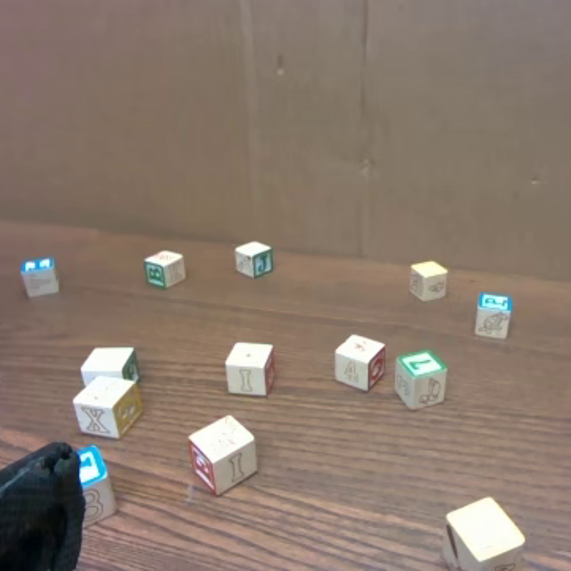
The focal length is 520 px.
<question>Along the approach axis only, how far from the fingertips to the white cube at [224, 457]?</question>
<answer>Still 16.4 centimeters.</answer>
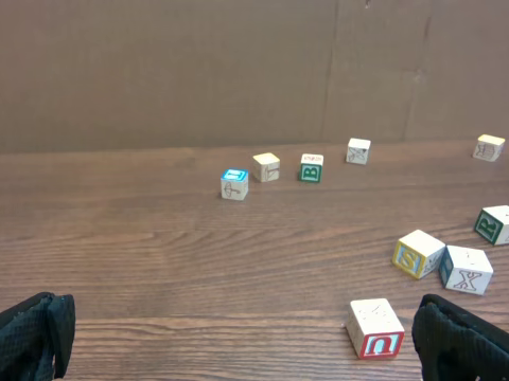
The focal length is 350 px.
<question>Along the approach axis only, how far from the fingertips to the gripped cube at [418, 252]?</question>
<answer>Still 18.8 centimeters.</answer>
